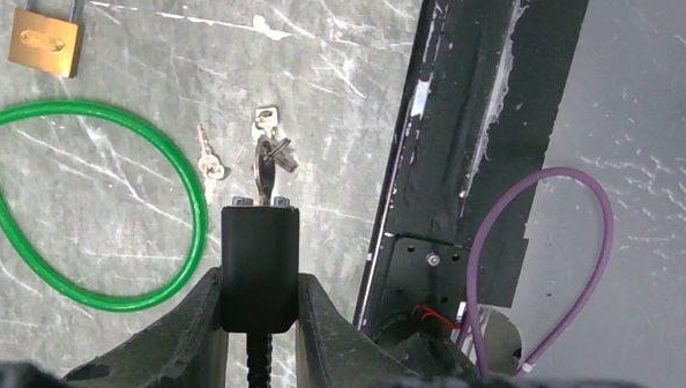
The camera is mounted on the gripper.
What distance is the spot at pixel column 453, row 194 from the camera at? Measure in cm. A rough figure will do.
Answer: The spot at pixel column 453, row 194 sits about 45cm away.
depth of the spot at pixel column 124, row 208
Measure in cm. A rough figure will do.
Answer: Roughly 44cm.
Checking: how far is the spot at pixel column 173, row 46 from my camera right now? Measure in cm. A rough figure will do.
Answer: 42cm, roughly.
what depth is the spot at pixel column 684, row 22 at
Measure in cm. A rough figure will do.
Answer: The spot at pixel column 684, row 22 sits about 43cm away.
Guess how far the spot at pixel column 173, row 236 is from the lens. Measure in cm. A rough figure will do.
Answer: The camera is 45cm from the spot at pixel column 173, row 236.
Can you tell how far the spot at pixel column 534, row 98 is from the camera? Measure in cm. A rough figure will do.
Answer: Depth: 43cm.
